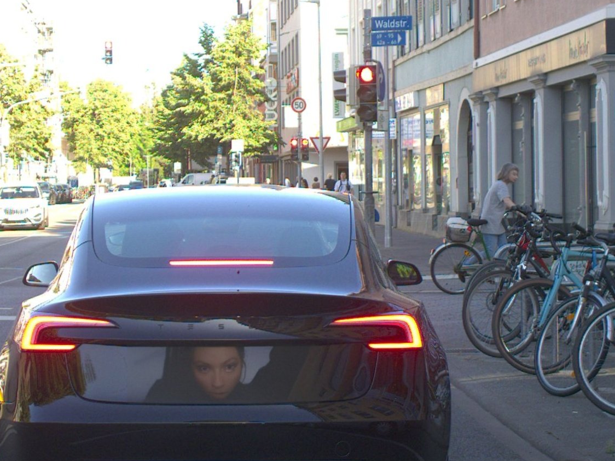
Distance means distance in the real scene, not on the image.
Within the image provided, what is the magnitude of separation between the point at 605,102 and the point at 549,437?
21.2 m

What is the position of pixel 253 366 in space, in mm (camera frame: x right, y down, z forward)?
(-199, 498, 6935)

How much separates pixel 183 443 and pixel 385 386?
79cm

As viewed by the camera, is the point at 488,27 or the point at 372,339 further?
the point at 488,27

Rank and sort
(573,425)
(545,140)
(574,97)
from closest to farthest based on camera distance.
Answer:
(573,425)
(574,97)
(545,140)

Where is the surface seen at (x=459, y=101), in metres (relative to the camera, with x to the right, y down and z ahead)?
(3.75, -3.18, 46.58)

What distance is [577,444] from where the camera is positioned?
10593mm

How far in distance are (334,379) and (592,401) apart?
570cm

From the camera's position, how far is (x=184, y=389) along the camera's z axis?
697 cm

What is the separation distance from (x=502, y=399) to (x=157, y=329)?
19.5 ft

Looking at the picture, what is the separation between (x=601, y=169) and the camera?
31.5 metres

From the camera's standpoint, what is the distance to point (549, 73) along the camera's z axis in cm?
3420

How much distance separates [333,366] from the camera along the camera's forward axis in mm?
6988

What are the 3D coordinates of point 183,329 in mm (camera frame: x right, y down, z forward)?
(-460, 366, 6948)

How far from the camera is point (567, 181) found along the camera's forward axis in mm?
33760

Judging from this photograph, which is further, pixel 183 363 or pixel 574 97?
pixel 574 97

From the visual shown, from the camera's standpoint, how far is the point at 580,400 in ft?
40.3

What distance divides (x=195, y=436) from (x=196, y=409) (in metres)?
0.10

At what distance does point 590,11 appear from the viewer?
3140 cm

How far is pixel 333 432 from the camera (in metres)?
6.98

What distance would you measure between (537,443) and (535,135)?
2816cm

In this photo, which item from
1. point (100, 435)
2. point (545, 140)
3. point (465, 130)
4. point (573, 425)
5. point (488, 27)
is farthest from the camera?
point (465, 130)

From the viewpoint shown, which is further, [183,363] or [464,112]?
[464,112]
